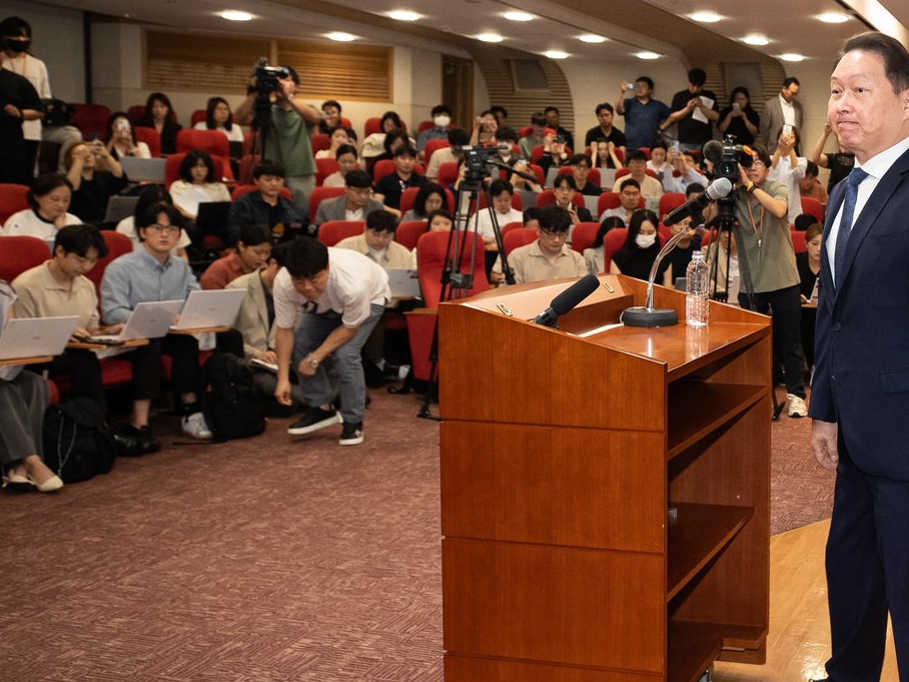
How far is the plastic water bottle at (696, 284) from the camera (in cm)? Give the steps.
Endpoints: (697, 250), (697, 327)
True size ~ 20.1 cm
Apparent size = 327 - 250 = 77 px
Focal length ~ 1250 px
Depth = focal length * true size / apparent size = 1250 * 20.1 / 77 = 326.3 cm
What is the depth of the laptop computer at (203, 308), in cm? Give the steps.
Endpoints: (172, 329), (242, 291)
True size ~ 39.9 cm
Apparent size = sqrt((242 - 172)**2 + (329 - 291)**2) = 80 px
Depth = focal length * true size / apparent size = 1250 * 39.9 / 80 = 623.4 cm
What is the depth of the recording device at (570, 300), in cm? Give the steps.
Endpoints: (540, 325), (595, 275)
True size ~ 16.1 cm
Apparent size = sqrt((595 - 540)**2 + (325 - 275)**2) = 74 px
Depth = focal length * true size / apparent size = 1250 * 16.1 / 74 = 272.0 cm
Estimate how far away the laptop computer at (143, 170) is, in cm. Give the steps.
Endpoints: (119, 161), (166, 162)
True size ~ 37.6 cm
Apparent size = sqrt((166 - 119)**2 + (162 - 161)**2) = 47 px
Depth = focal length * true size / apparent size = 1250 * 37.6 / 47 = 1000.0 cm
